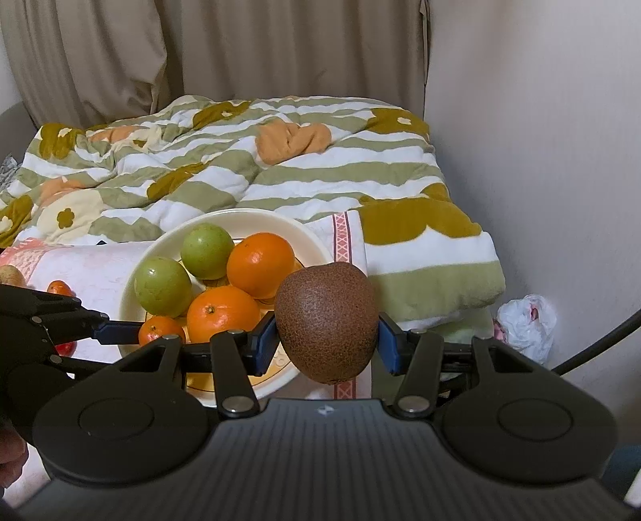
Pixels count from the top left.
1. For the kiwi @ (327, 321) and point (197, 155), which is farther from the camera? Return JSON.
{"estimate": "point (197, 155)"}
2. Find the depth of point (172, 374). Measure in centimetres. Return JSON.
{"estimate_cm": 6.8}
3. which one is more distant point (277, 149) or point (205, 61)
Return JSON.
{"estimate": "point (205, 61)"}
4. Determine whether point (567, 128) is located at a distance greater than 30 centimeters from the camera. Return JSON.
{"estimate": true}
